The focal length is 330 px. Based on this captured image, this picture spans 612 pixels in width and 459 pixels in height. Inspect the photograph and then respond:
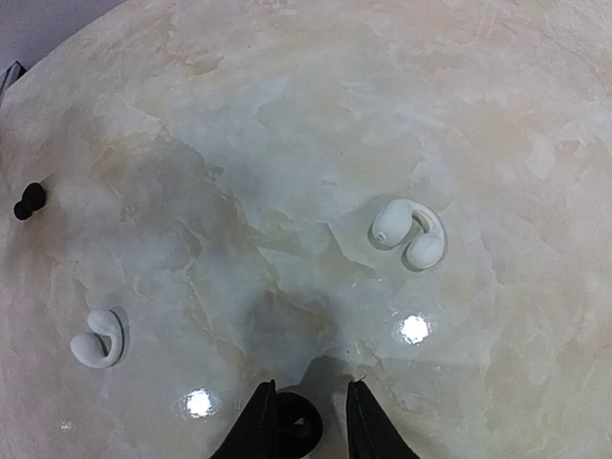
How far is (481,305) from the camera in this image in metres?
0.11

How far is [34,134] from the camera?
18.8cm

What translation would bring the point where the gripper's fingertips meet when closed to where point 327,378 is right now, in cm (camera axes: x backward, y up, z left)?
(-1.6, -0.1, -0.6)

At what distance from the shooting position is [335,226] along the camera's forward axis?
12.8 centimetres

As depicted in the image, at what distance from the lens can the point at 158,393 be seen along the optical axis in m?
0.12

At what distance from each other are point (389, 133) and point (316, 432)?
0.13 meters

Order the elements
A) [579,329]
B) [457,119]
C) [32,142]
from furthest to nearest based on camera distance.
[32,142] > [457,119] > [579,329]

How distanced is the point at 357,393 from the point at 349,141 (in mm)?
102

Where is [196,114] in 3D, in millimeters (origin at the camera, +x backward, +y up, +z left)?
(-159, 60, 59)

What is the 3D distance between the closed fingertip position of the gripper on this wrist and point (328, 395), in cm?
1.7

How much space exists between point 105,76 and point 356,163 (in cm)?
19.8

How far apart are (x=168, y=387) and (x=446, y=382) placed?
109 mm

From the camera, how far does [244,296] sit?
12.4 centimetres

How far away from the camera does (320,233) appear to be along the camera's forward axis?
12.8cm

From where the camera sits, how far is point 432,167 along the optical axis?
13.0 cm

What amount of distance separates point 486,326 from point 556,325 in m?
0.03

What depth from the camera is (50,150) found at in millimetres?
176

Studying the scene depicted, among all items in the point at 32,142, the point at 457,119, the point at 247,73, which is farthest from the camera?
the point at 32,142

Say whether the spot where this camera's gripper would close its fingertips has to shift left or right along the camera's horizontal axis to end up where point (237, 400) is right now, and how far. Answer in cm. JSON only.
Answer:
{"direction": "left", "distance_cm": 2.8}

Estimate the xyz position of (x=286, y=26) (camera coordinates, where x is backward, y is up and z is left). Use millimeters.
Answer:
(-174, 124, 13)

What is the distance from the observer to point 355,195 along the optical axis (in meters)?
0.13

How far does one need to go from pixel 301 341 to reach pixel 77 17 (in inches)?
15.70

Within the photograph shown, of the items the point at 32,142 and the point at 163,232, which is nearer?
the point at 163,232

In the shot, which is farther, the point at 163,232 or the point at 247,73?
the point at 247,73

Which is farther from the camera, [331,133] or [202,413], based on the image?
[331,133]

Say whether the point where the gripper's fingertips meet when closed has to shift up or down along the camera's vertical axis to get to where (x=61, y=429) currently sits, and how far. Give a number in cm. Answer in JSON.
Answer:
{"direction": "down", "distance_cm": 5.2}

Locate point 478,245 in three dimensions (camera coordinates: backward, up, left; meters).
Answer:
(-0.117, -0.007, -0.067)
